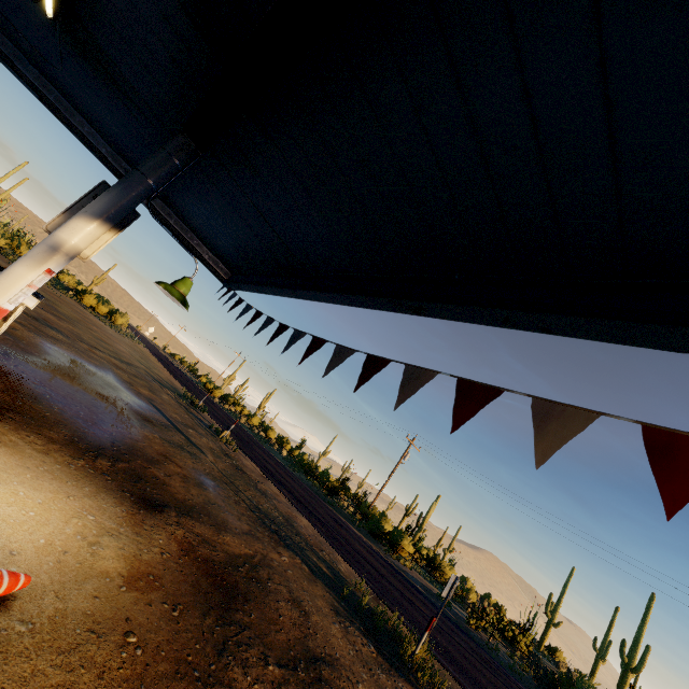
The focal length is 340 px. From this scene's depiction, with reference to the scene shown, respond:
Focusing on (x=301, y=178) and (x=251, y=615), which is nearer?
(x=301, y=178)

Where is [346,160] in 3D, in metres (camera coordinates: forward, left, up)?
(2.93, -0.01, 1.56)

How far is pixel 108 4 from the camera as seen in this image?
10.7ft

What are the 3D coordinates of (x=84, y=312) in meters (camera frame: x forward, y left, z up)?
(30.36, 22.91, 2.80)

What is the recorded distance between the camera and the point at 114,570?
3.65m

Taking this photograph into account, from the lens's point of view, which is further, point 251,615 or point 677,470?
point 251,615

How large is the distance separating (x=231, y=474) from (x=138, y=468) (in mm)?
5291

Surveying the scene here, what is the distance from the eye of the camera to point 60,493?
4258 millimetres

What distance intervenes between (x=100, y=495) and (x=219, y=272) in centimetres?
489

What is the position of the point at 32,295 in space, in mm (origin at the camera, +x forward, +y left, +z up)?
(3867, 3499, 550)

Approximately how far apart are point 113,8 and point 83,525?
537cm

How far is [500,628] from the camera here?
894 inches

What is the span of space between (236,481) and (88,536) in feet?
24.1

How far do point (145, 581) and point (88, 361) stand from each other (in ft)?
37.0

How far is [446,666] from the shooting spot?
791 cm

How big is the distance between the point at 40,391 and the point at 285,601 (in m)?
6.10

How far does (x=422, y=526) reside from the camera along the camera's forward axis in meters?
49.3

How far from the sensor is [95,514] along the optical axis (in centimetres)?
432

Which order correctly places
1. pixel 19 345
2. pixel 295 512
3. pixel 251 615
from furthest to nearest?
pixel 295 512 → pixel 19 345 → pixel 251 615

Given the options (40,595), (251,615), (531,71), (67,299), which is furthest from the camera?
(67,299)

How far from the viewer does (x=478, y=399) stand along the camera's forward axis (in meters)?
2.23

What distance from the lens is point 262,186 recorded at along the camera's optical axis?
4121mm

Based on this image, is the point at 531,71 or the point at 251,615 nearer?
the point at 531,71
